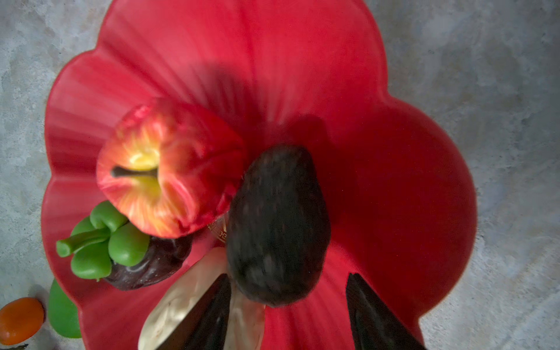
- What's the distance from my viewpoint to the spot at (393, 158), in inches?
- The camera is 3.5 in from the spot at (393, 158).
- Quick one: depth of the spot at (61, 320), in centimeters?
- Maybe 15.0 cm.
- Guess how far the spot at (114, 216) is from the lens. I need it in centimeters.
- 11.2 cm.
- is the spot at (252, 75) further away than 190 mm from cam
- no
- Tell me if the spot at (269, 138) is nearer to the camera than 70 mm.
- no
